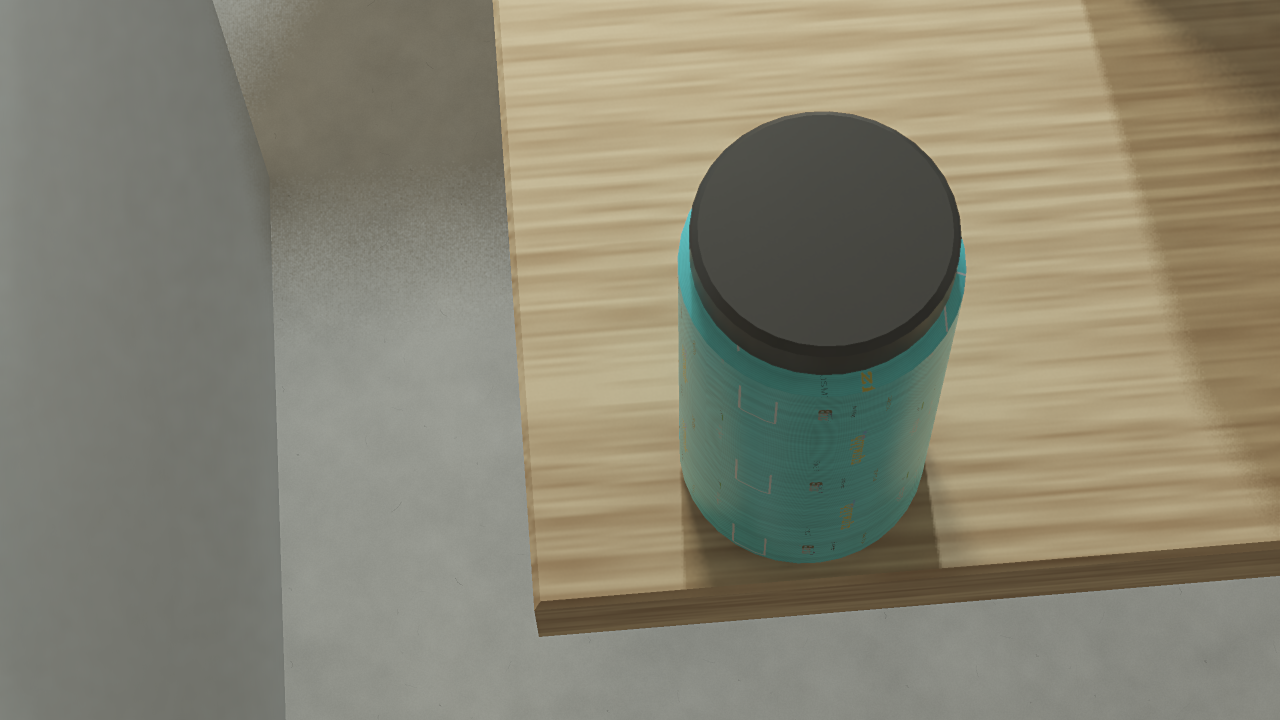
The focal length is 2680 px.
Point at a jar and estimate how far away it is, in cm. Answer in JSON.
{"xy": [814, 332], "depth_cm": 63.2}
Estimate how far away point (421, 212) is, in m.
1.675
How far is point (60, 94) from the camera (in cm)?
102.6
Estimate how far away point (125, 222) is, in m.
1.147
